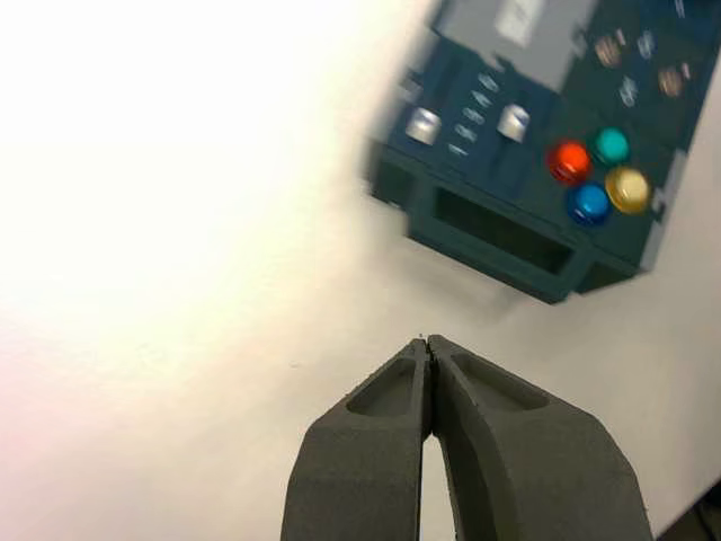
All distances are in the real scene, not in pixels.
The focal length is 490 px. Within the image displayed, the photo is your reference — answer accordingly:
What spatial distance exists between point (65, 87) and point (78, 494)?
32.1cm

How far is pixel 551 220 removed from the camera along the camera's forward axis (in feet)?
1.07

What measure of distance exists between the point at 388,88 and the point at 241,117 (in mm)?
131

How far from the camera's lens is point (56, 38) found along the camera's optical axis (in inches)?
16.93

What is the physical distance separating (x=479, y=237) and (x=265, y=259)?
0.17m

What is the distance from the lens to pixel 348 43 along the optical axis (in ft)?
1.46

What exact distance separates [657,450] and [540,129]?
28.0 cm

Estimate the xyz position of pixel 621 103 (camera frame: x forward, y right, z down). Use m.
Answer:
(0.347, 0.193, -0.124)

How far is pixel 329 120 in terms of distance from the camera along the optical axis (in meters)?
0.43

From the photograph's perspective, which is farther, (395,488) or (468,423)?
(468,423)

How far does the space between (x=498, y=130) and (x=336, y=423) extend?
0.30 meters

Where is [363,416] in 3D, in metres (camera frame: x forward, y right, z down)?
(0.088, 0.001, 0.026)

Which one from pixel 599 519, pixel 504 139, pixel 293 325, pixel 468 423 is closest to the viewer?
pixel 599 519

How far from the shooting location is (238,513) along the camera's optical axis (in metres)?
0.36

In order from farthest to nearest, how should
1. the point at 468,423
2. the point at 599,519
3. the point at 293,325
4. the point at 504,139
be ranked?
the point at 293,325
the point at 504,139
the point at 468,423
the point at 599,519

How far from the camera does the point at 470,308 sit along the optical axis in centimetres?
40.0

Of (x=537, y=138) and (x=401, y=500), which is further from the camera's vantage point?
(x=537, y=138)

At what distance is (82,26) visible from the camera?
43.3 centimetres

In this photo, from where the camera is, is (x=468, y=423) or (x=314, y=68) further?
(x=314, y=68)

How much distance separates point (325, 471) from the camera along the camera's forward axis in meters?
0.07

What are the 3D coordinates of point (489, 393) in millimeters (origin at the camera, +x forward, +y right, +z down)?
(96, 26, 25)

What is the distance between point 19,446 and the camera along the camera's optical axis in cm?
36.4

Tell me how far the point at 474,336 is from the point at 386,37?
28.2 cm
